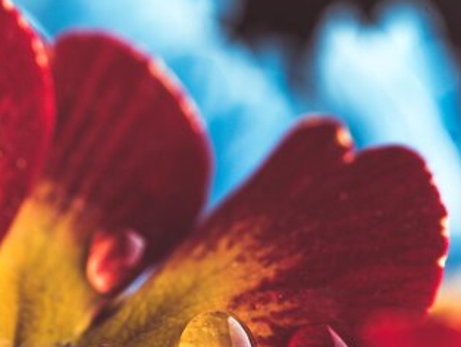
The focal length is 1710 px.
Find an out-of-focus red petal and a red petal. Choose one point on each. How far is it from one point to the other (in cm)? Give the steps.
Out-of-focus red petal: pixel (300, 249), depth ≈ 6.2 cm
Red petal: pixel (96, 197), depth ≈ 6.8 cm
Difference across the image ≈ 0.8 cm
Depth difference = 6.8 - 6.2 = 0.6 cm
Straight-line distance = √(difference across the image² + depth difference²) = √(0.8² + 0.6²) = 1.0 cm
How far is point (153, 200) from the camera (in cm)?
6.8
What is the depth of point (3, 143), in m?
0.061
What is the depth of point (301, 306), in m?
0.062
